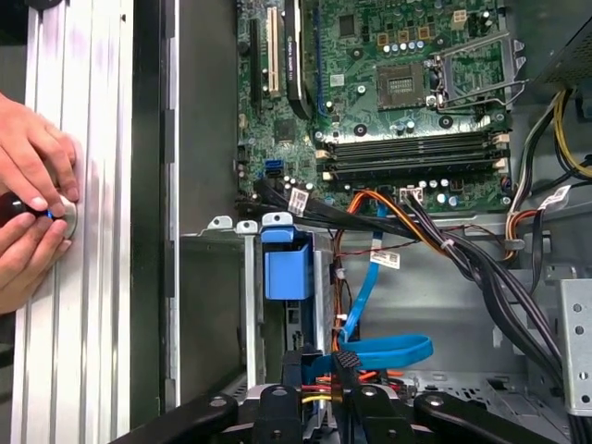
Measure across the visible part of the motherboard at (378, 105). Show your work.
True size ~ 25.3 cm
Endpoints: (238, 103), (509, 107)
Size in the image = sqrt((509 - 238)**2 + (107 - 103)**2) = 271 px
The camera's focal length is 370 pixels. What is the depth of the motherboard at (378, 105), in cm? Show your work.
Distance = focal length * true size / size in the image = 370 * 25.3 / 271 = 34.5 cm
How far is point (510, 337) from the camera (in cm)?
20.9
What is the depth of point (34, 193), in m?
0.381
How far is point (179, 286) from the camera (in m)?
0.208
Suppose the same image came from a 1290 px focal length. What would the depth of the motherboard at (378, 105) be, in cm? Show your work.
Distance = focal length * true size / size in the image = 1290 * 25.3 / 271 = 120.4 cm
